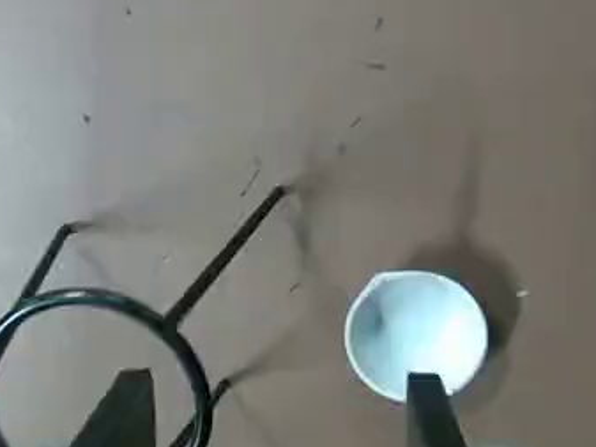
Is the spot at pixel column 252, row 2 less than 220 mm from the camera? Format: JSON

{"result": false}

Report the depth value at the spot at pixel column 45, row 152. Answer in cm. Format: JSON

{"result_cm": 34.0}

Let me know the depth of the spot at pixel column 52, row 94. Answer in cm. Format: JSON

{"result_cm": 33.1}

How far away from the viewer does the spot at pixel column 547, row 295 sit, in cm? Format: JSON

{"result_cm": 33.6}

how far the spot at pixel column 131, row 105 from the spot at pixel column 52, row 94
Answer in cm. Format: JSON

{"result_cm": 4.0}

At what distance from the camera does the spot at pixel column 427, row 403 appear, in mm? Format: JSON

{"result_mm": 132}

